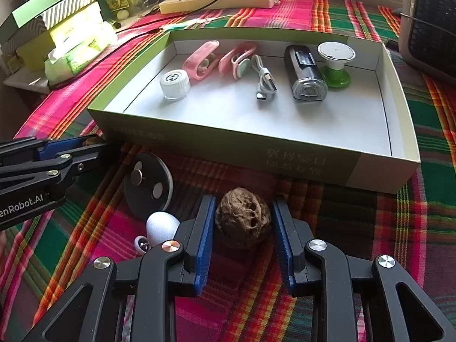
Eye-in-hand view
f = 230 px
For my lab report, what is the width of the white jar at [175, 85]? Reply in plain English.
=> Close to 26 mm.
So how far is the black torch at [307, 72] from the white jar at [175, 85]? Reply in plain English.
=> Around 113 mm.
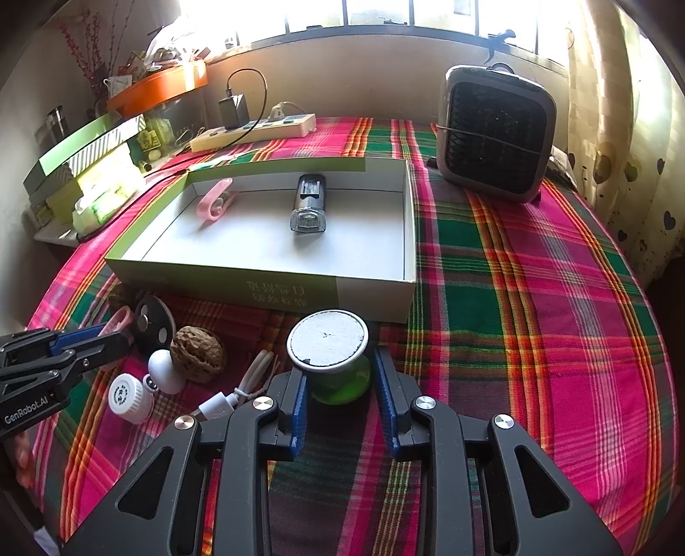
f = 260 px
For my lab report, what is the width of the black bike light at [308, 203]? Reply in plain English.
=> Close to 24 mm.
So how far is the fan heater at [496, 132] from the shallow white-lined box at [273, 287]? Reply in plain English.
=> Around 227 mm.
